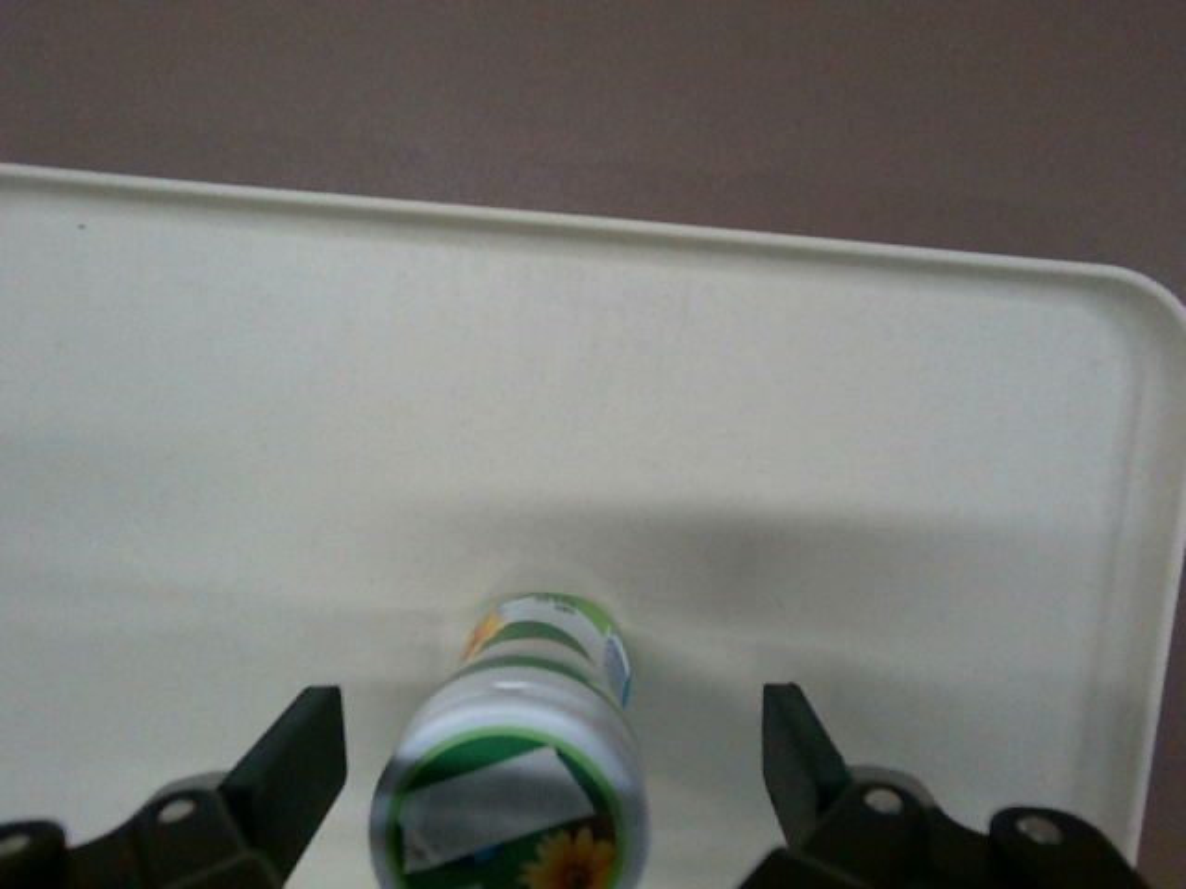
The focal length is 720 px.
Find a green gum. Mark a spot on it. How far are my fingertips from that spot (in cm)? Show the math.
Where the fingertips would meet: pixel (556, 690), depth ≈ 15.5 cm
Green gum: pixel (516, 795), depth ≈ 13.7 cm
Forward = object depth − fingertip depth = 13.7 − 15.5 = -1.8 cm
Right of the fingertips ≈ -0.7 cm
Down from the fingertips ≈ 1.4 cm
Straight-line distance = √(forward² + right² + down²) = √((-1.8)² + (-0.7)² + 1.4²) = 2.4 cm
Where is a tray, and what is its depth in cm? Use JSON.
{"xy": [779, 465], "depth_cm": 21.6}
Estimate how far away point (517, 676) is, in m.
0.148
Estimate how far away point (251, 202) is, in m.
0.210
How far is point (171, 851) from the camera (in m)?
0.088
